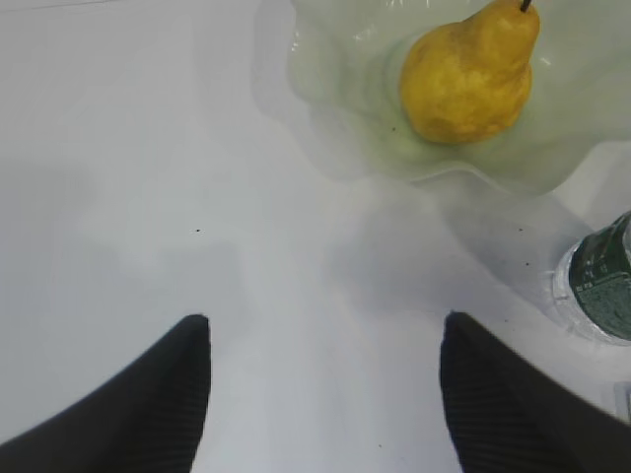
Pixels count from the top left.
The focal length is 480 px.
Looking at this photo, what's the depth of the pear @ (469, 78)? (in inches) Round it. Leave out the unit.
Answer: 10
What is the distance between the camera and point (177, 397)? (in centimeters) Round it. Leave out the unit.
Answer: 10
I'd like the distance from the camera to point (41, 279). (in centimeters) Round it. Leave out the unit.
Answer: 29
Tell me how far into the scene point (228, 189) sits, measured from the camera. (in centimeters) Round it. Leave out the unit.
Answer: 31
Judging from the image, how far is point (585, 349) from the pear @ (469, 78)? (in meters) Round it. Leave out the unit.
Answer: 0.16
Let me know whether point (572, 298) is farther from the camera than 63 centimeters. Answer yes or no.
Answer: no
